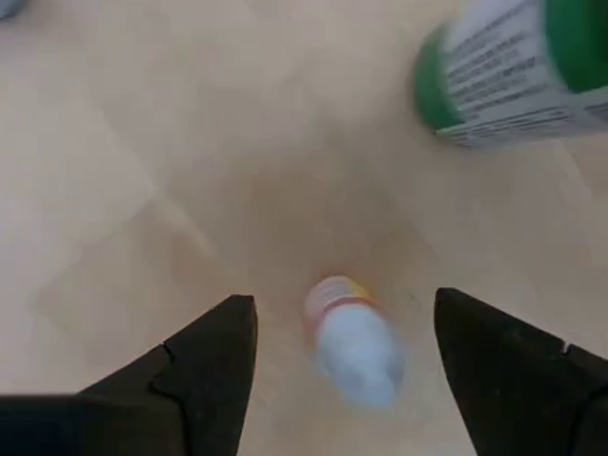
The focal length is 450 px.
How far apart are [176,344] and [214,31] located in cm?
8.6

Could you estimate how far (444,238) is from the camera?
0.131m

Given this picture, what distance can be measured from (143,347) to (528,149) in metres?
0.125

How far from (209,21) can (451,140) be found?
0.074 m

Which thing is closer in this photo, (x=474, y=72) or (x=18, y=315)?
(x=474, y=72)

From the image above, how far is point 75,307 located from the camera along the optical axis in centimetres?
12.3

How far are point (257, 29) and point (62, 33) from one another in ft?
0.167

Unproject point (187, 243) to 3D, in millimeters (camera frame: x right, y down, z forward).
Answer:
(-32, 4, 124)

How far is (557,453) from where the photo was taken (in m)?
0.064

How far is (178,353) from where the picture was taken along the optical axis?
7.0 centimetres

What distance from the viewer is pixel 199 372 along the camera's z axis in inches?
2.53

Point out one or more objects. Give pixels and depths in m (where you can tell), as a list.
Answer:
- larger green-labelled bottle (552, 61): 0.069 m
- orange band (353, 339)

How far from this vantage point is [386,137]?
0.127 m

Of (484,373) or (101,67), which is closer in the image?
(484,373)

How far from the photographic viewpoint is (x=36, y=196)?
0.392ft

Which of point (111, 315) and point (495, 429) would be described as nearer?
point (495, 429)

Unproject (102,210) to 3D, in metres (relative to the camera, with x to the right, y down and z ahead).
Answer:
(-0.055, -0.005, 0.122)

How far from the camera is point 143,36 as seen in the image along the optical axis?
118mm
